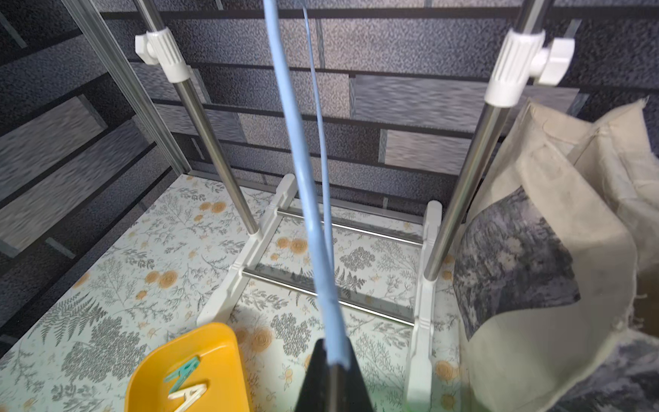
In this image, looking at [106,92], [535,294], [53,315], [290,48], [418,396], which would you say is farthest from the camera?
[106,92]

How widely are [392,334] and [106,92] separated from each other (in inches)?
31.70

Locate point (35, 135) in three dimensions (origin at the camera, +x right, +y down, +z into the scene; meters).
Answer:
(-0.580, -0.131, 0.499)

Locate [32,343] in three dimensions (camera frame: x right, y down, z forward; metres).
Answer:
(-0.577, 0.249, 0.489)

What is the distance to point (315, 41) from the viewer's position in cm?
44.9

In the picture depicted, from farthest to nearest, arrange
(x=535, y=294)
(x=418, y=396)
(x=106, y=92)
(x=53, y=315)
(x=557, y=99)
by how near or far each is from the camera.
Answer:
(x=106, y=92) → (x=53, y=315) → (x=557, y=99) → (x=418, y=396) → (x=535, y=294)

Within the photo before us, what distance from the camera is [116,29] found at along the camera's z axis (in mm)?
561

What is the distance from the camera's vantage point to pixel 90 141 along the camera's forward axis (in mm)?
586

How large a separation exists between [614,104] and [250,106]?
0.644m

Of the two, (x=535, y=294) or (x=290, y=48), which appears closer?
(x=535, y=294)

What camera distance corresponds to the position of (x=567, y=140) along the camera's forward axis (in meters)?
0.323

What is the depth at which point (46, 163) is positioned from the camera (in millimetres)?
520

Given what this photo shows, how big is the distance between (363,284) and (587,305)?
338 millimetres

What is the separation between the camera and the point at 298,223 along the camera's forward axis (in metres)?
0.629

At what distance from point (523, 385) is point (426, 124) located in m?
0.391

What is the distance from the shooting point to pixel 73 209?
22.75 inches

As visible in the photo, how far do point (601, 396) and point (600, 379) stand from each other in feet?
0.225

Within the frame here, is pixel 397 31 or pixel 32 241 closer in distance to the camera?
pixel 397 31

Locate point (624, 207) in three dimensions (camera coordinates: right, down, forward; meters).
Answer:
(0.335, 0.002, 0.287)

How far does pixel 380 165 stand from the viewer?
58.5cm

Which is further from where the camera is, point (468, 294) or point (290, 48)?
point (290, 48)

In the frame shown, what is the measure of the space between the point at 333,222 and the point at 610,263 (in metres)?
0.442

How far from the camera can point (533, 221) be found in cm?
32.8
